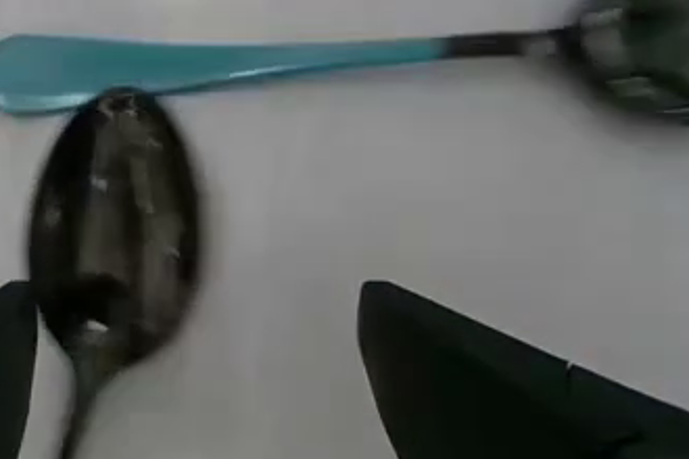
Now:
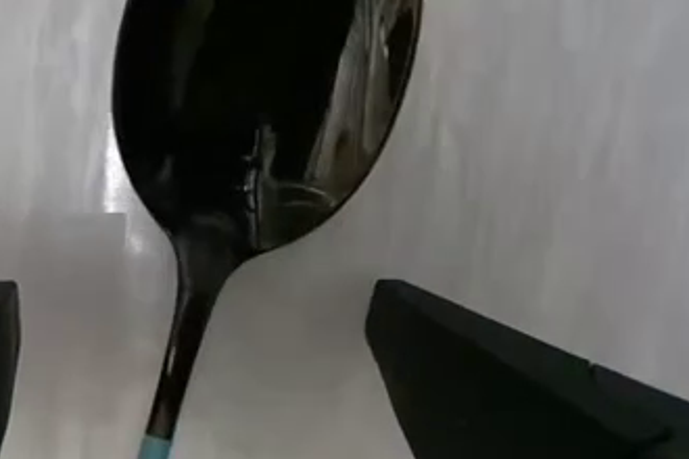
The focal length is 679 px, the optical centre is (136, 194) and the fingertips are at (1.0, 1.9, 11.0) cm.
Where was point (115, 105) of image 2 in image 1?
[25, 254]
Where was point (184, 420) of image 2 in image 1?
out of view
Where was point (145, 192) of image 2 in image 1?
[49, 322]
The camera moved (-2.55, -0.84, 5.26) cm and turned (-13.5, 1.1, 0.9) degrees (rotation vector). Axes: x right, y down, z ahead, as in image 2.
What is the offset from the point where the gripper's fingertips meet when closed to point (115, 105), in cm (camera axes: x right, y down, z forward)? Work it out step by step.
Match in image 1: (25, 254)
Lens distortion: small
Corrected for the turn = (25, 254) rotated by (13.5, -1.1, -0.9) degrees = (10, 95)
Shift in x = 10 - 115 = -105 px
Pixels from centre = 10 - 136 = -126 px
Depth = (focal length × move right - pixels from centre × move ahead) / shift = (679 × (-2.55) - (-126) × 5.26) / (-105) = (-1731.45 - (-662.76)) / (-105) = -1068.69 / (-105) = 10.2 cm
Right of the camera = (x - centre x) × depth / focal length = (115 - 136) × 10.2 / 679 = -0.3 cm
Down from the camera = (y - centre y) × depth / focal length = (105 - 194) × 10.2 / 679 = -1.3 cm
From the fingertips = (right, down, depth) - fingertips = (-0.3, -1.3, 10.2) - (1.0, 1.9, 11.0) = (-1.3, -3.2, -0.8) cm
Is that point where the fingertips would close? no
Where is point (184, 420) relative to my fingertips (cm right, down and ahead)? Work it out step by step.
Match in image 1: out of view, so can't triangulate
Depth by eye ≈ 10.5 cm
Right of the camera = (x - centre x) × depth / focal length = (184 - 136) × 10.5 / 679 = 0.7 cm
Down from the camera = (y - centre y) × depth / focal length = (420 - 194) × 10.5 / 679 = 3.5 cm
From the fingertips = (right, down, depth) - fingertips = (0.7, 3.5, 10.5) - (1.0, 1.9, 11.0) = (-0.3, 1.6, -0.5) cm
Is that point where the fingertips would close? maybe
